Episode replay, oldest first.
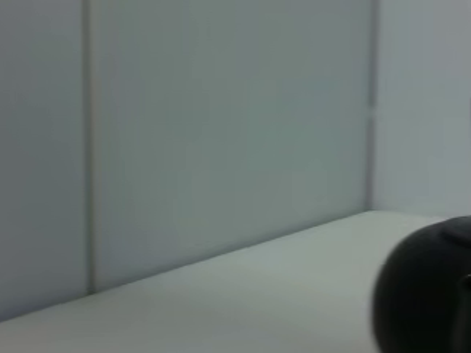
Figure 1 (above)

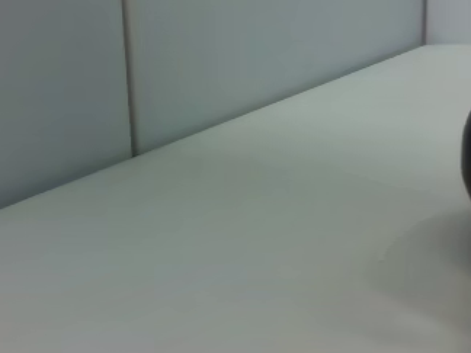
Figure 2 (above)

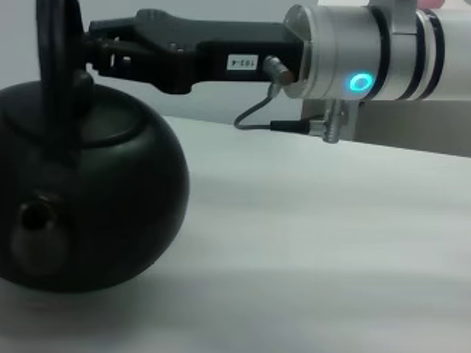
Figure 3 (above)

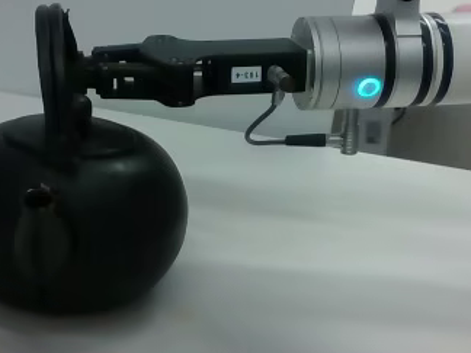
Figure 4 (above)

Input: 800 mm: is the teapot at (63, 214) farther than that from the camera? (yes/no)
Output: No
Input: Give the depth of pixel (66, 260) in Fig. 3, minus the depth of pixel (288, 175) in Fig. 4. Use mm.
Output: -317 mm
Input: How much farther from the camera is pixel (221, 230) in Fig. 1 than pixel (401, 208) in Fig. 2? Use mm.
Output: 266 mm
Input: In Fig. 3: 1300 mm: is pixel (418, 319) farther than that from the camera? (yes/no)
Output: No
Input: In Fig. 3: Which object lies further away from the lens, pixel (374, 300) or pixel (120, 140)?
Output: Pixel (374, 300)
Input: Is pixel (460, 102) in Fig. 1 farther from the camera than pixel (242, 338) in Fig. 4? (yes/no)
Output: Yes
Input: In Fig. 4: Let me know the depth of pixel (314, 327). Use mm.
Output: 495 mm
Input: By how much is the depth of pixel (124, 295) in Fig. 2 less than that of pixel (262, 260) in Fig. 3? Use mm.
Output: 186 mm
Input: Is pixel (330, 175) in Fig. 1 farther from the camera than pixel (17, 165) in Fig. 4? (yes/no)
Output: Yes
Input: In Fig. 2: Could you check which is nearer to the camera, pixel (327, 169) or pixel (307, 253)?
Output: Pixel (307, 253)
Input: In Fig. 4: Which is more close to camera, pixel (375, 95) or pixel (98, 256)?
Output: Pixel (98, 256)
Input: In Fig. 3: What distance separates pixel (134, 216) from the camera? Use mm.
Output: 434 mm
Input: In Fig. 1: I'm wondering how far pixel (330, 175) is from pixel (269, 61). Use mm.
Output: 155 mm
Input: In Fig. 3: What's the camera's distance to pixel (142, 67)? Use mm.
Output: 478 mm
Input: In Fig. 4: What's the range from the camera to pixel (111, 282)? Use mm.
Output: 439 mm
